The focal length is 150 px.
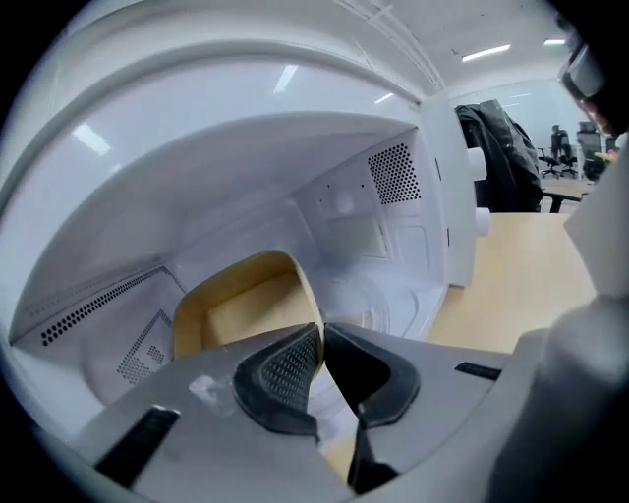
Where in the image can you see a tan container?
[247, 309]

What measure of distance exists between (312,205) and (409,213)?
213mm

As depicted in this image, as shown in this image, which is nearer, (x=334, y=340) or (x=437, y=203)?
(x=334, y=340)

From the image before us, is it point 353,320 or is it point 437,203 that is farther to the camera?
point 353,320

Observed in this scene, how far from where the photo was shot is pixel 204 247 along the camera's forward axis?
25.9cm

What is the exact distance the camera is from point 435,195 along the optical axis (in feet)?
0.363

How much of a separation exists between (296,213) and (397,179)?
26.6cm

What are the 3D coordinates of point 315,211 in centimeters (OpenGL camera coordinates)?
(-0.1, 8.6, -31.6)

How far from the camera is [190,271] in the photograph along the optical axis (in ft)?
0.798

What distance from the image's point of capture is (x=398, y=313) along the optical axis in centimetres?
14.6

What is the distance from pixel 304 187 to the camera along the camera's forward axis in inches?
11.68

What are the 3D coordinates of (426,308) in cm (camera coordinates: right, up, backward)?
(12.1, -6.4, -13.6)

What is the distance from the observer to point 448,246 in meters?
0.132

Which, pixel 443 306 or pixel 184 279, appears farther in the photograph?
pixel 184 279

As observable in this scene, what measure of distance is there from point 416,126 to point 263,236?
1.067 feet

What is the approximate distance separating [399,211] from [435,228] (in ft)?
0.142

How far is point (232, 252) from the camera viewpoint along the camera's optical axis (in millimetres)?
293

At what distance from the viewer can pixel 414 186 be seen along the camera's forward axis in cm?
12.3
